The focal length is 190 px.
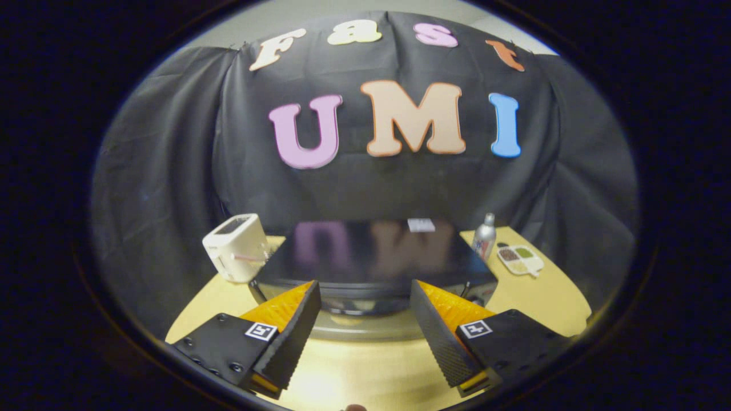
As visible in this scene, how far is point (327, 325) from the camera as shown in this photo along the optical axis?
0.792ft

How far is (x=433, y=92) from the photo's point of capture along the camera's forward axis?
48.1 centimetres

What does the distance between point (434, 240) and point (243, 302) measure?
47.9 cm

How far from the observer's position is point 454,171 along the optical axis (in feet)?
2.000

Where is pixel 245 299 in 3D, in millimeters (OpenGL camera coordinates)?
(-317, -255, -352)

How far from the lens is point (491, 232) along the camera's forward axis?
40.6 centimetres

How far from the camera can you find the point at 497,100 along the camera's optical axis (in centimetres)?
45.4

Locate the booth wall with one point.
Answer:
[171,171]

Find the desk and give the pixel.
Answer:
(542, 297)

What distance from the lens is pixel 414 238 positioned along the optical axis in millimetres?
299

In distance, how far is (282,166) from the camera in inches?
25.06

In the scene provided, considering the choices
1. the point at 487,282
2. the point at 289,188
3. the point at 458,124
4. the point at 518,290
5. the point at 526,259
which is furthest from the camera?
the point at 289,188

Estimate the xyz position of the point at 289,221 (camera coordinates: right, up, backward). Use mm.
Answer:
(-334, -43, -736)

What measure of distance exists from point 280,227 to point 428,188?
0.633 metres

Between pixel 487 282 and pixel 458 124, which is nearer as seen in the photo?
pixel 487 282

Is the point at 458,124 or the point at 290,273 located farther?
the point at 458,124

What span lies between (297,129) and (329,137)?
131mm

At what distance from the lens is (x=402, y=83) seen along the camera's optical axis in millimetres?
477

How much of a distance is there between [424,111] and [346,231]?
0.516 m
